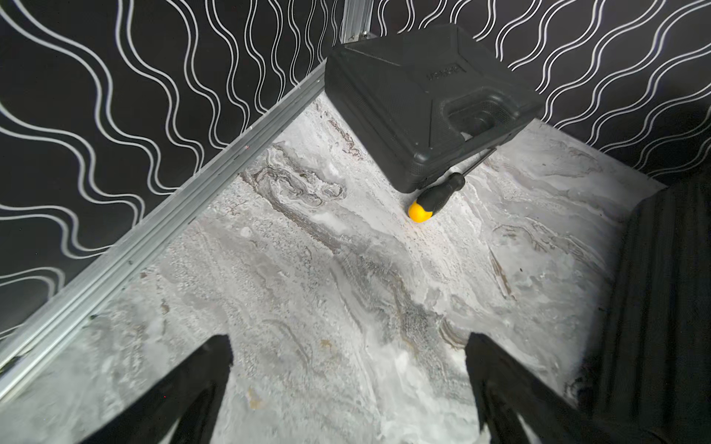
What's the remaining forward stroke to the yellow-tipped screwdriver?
18.2 centimeters

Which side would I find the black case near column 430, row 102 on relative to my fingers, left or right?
right

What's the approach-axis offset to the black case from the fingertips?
23.7 centimeters

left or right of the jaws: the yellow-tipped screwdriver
right

